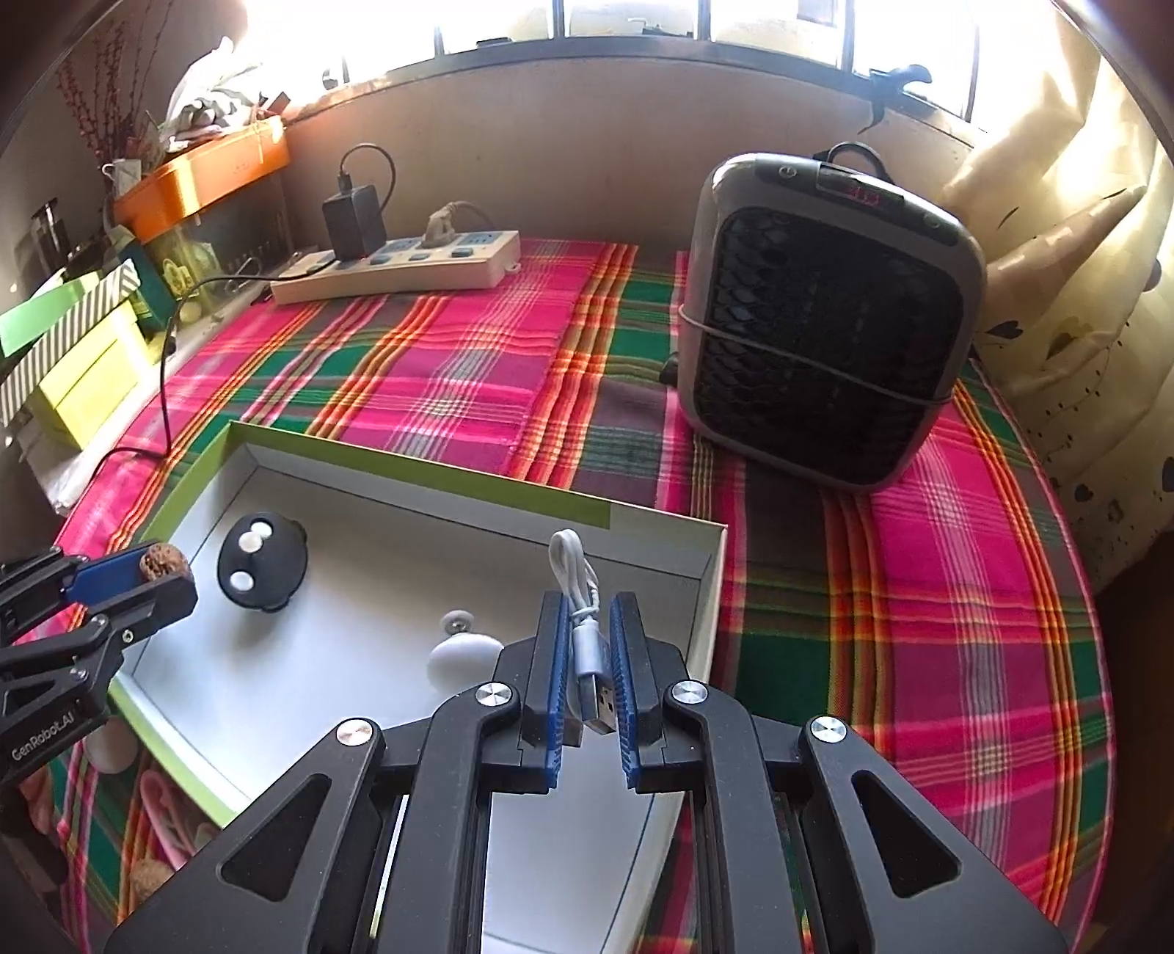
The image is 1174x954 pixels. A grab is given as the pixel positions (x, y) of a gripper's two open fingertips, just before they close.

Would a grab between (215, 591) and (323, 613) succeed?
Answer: Yes

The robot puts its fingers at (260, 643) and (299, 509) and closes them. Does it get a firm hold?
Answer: Yes

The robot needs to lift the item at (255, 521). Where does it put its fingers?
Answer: [[269, 640], [287, 511]]

